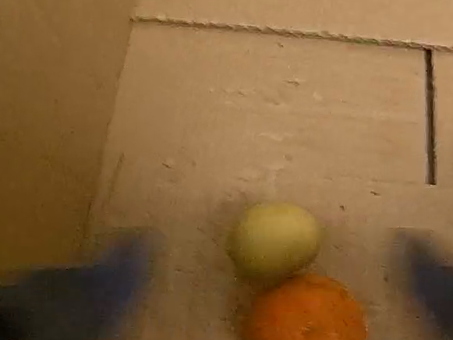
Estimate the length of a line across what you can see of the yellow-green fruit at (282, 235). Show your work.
True size ~ 3.2 cm
Edges: (231, 261), (316, 219)
Apparent size = sqrt((316 - 231)**2 + (261 - 219)**2) = 95 px
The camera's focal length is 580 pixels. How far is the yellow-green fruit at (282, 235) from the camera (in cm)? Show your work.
Distance from the camera = focal length * true size / apparent size = 580 * 3.2 / 95 = 19.5 cm
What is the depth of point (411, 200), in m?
0.220
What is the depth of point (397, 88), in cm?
24.2
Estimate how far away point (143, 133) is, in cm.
23.3
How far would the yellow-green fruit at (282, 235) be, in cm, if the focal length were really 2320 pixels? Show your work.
Distance from the camera = focal length * true size / apparent size = 2320 * 3.2 / 95 = 78.1 cm
